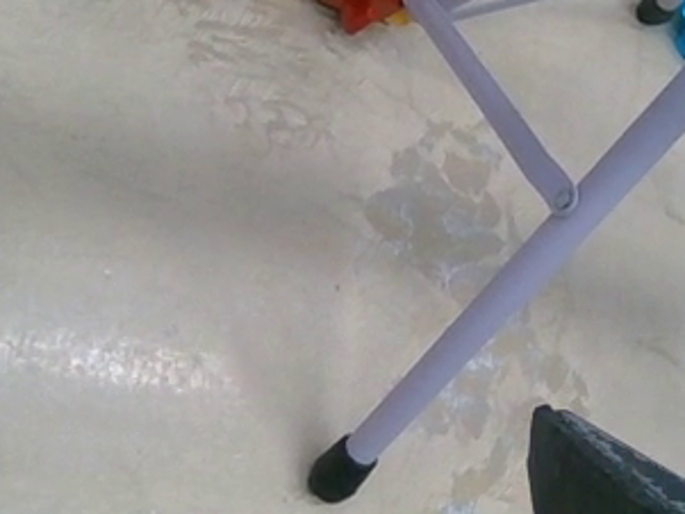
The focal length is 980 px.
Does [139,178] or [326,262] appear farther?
[326,262]

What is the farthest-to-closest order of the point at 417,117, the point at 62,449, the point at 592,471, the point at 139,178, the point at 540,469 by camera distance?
1. the point at 417,117
2. the point at 139,178
3. the point at 62,449
4. the point at 540,469
5. the point at 592,471

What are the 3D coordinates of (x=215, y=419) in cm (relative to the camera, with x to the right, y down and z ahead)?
(-4.9, 6.2, 37.1)

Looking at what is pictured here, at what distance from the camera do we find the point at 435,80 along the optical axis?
0.466 meters

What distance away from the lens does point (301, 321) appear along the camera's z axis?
40.1 cm

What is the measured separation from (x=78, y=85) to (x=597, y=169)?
0.189 meters

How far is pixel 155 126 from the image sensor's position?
0.376 metres

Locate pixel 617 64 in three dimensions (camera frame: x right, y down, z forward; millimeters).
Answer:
(151, -106, 547)

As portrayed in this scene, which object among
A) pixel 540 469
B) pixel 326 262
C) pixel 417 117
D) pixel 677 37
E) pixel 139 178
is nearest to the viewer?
pixel 540 469

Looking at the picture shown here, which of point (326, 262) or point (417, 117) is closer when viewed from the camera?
point (326, 262)

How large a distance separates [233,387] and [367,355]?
67mm

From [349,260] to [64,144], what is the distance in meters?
0.131

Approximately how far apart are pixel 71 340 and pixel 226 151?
10.0cm

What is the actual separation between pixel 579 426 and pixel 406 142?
1.068 ft

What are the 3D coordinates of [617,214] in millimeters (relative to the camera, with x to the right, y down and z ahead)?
(145, -22, 527)

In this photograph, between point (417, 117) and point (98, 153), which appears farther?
point (417, 117)

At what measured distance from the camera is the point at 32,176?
1.131ft

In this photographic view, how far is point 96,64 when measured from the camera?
36.6cm

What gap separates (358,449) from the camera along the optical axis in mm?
374

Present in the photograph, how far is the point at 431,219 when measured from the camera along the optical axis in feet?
1.480

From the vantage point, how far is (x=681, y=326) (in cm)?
54.4

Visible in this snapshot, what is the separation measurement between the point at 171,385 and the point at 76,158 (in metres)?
0.091

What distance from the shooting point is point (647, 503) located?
10.5 cm
